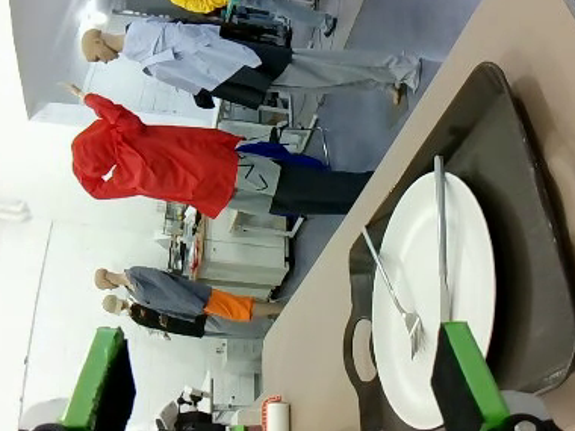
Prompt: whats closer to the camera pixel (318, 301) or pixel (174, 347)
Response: pixel (318, 301)

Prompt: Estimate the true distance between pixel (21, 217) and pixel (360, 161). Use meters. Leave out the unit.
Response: 3.84

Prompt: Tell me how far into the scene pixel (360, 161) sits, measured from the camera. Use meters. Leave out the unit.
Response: 3.22

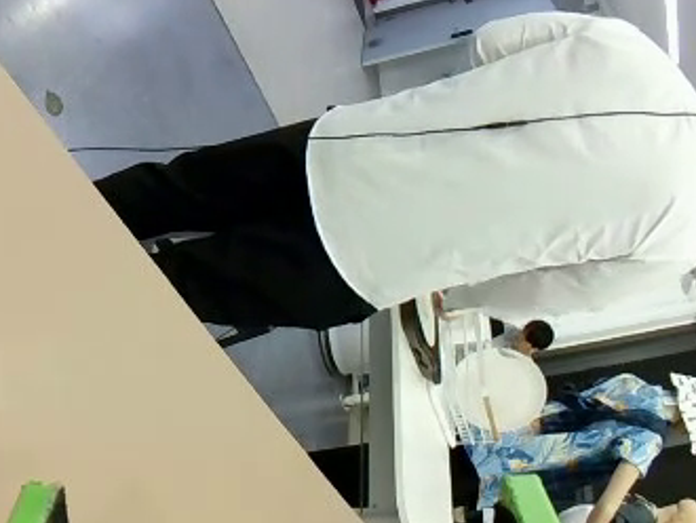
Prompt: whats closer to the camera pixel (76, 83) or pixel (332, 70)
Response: pixel (76, 83)

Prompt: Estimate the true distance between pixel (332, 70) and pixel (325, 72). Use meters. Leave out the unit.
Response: 0.21

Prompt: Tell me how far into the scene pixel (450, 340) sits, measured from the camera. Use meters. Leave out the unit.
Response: 1.94

